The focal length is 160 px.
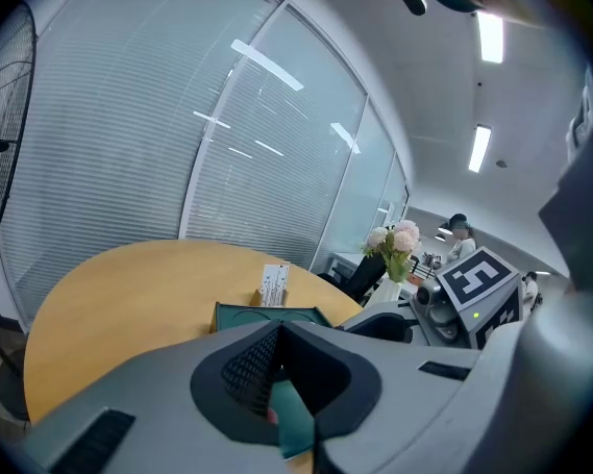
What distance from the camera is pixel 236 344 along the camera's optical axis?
63 millimetres

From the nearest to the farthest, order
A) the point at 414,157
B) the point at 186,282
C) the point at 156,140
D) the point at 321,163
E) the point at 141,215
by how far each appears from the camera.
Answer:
1. the point at 186,282
2. the point at 156,140
3. the point at 141,215
4. the point at 321,163
5. the point at 414,157

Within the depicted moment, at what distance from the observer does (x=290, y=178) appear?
1015 millimetres

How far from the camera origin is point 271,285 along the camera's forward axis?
1.421 ft

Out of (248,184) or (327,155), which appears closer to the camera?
(248,184)

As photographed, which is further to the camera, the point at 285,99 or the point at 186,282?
the point at 285,99

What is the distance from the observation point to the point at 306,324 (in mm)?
95

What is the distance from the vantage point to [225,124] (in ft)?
2.06

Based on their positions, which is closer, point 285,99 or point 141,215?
point 141,215

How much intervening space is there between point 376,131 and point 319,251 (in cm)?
156.6

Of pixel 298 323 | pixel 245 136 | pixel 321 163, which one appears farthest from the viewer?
pixel 321 163

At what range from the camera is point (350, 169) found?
1.45 m

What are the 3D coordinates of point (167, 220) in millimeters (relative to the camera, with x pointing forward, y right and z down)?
(599, -599, -81)

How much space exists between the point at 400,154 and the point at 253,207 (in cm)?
276.1

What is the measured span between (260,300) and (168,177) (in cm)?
65.7

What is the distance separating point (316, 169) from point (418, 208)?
12.719ft

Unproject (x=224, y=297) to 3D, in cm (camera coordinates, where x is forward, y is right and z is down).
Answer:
(40.8, -20.5, 17.5)

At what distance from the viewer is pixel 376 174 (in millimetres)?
1872

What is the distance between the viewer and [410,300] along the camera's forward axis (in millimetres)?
164

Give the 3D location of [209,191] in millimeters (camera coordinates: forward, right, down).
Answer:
(702, -428, -231)

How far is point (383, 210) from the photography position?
2.43 metres

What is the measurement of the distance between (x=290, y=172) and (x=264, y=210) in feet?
1.02

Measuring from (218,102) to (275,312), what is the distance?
89.2 centimetres
